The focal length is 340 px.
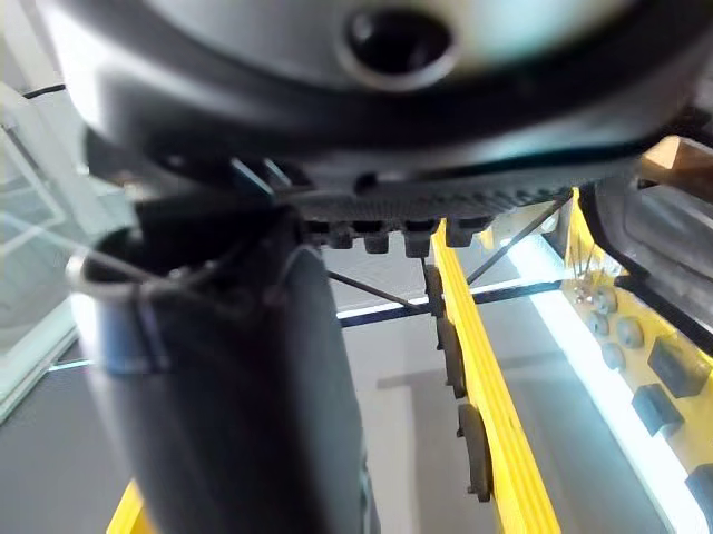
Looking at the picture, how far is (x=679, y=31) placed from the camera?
0.050 metres

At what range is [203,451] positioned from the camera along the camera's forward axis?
5.2cm

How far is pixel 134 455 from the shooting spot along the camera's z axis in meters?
0.051

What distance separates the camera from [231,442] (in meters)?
0.053

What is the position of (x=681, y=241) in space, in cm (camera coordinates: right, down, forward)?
(35.9, -3.7, 37.6)

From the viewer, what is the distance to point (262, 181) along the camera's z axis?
0.063 meters

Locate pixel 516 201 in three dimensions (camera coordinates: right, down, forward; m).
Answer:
(0.035, -0.016, 0.076)

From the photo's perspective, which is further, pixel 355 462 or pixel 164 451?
pixel 355 462

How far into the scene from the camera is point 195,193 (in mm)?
61

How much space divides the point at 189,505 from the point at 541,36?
0.089m

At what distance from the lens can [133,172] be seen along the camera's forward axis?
0.063 meters

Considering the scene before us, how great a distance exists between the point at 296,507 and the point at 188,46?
3.10 inches

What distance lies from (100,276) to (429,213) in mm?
63

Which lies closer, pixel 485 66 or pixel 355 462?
pixel 485 66

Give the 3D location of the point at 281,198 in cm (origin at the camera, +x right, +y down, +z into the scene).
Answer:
(-1.6, -1.5, 6.5)

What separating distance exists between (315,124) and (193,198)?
1.02 inches

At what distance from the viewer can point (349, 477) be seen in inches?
2.98

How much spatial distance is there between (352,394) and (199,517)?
3.8cm

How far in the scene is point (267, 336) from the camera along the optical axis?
0.181ft
